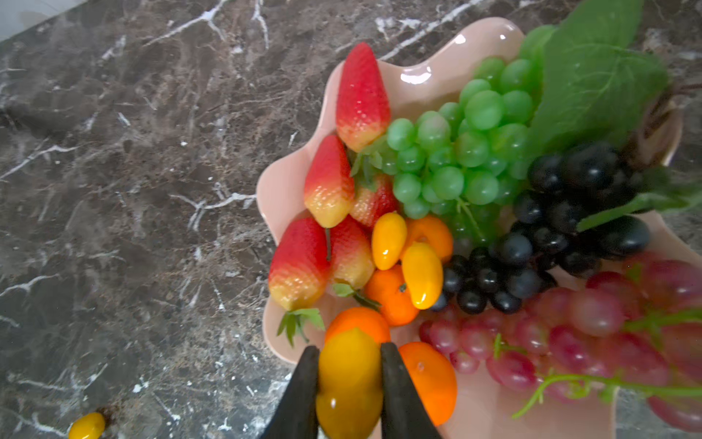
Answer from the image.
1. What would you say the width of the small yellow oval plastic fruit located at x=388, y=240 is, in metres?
0.02 metres
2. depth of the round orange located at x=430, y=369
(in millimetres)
144 millimetres
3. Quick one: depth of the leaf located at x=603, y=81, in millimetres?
115 millimetres
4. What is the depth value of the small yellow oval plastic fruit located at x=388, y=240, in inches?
7 inches
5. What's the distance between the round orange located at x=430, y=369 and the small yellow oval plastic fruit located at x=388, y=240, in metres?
0.08 metres
